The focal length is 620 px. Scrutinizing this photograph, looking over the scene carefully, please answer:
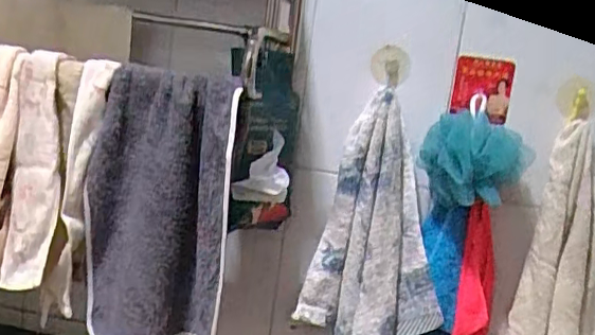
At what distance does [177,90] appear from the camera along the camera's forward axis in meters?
0.674

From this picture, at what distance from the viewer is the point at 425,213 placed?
32.66 inches

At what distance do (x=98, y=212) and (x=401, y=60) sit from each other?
1.412 feet

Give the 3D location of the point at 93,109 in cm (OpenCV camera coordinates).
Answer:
(-22.1, -6.3, 67.3)

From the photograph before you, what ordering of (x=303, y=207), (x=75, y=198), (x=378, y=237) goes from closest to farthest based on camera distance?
1. (x=75, y=198)
2. (x=378, y=237)
3. (x=303, y=207)

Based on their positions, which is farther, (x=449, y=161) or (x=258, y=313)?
(x=258, y=313)

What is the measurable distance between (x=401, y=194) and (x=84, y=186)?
0.395m

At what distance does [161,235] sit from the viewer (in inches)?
28.59

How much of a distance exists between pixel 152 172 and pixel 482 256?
0.435 metres

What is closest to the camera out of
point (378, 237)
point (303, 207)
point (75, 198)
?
point (75, 198)

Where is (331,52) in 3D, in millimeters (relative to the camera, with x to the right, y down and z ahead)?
(53, -177, 957)

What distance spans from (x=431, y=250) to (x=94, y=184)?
434 millimetres

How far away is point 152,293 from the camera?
729mm

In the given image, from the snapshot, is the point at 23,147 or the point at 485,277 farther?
the point at 485,277

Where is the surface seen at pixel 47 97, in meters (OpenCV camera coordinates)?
(-0.280, -0.079, 0.695)

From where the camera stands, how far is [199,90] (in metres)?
0.668

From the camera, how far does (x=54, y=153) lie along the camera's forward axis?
688mm

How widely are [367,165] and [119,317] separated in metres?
0.359

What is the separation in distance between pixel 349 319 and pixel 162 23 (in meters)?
0.451

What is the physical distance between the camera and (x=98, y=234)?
736 millimetres

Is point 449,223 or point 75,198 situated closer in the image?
point 75,198

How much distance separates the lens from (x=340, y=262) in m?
0.823

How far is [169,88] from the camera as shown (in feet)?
2.212
